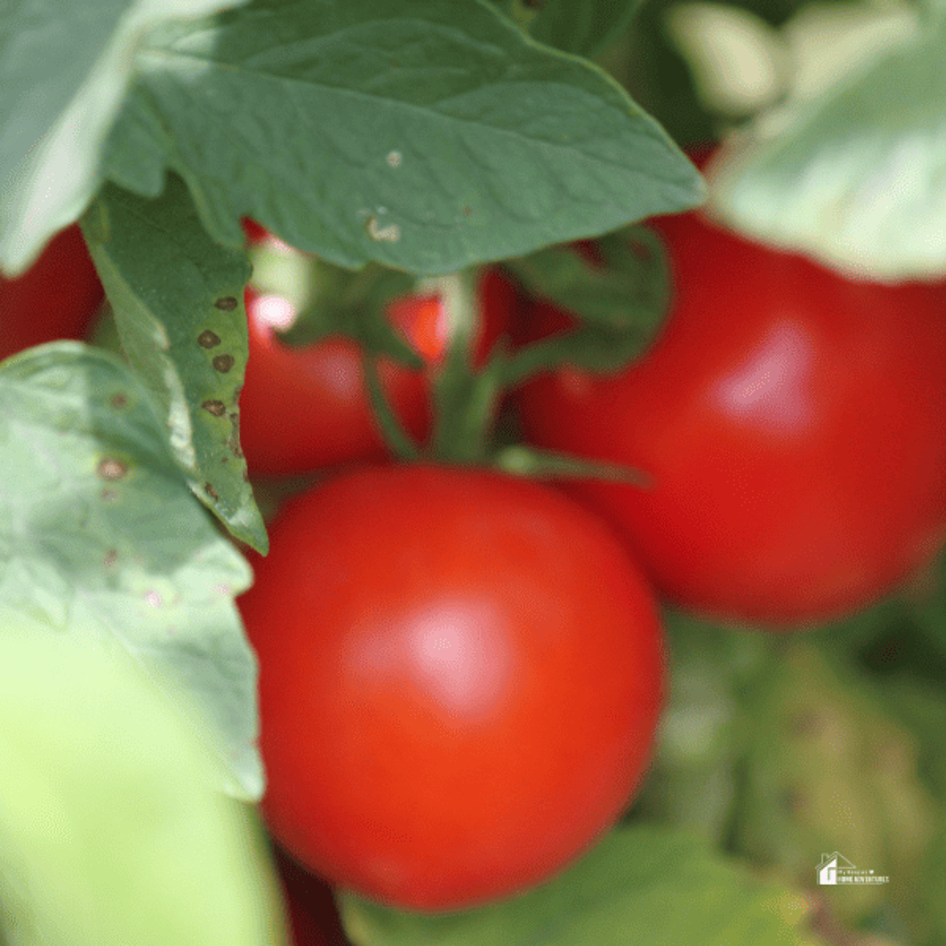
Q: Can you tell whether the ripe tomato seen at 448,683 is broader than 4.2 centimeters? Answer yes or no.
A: Yes.
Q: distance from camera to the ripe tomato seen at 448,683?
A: 23.8 centimeters.
